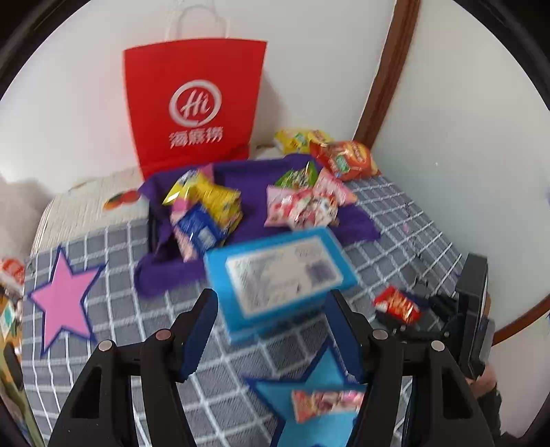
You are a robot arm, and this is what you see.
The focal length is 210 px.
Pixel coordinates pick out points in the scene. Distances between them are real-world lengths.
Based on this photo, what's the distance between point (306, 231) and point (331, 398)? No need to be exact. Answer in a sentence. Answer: Going straight from point (306, 231) to point (331, 398) covers 19 cm.
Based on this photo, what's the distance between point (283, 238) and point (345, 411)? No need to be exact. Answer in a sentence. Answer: Going straight from point (283, 238) to point (345, 411) covers 21 cm.
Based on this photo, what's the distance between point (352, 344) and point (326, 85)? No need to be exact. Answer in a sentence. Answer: Going straight from point (352, 344) to point (326, 85) covers 62 cm.
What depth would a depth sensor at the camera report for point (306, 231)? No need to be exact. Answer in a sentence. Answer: Point (306, 231) appears at a camera distance of 26 cm.
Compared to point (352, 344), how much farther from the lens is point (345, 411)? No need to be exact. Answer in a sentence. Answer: Compared with point (352, 344), point (345, 411) is farther from the lens by 8 cm.
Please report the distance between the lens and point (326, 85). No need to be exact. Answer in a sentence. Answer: From the lens, point (326, 85) is about 46 cm away.
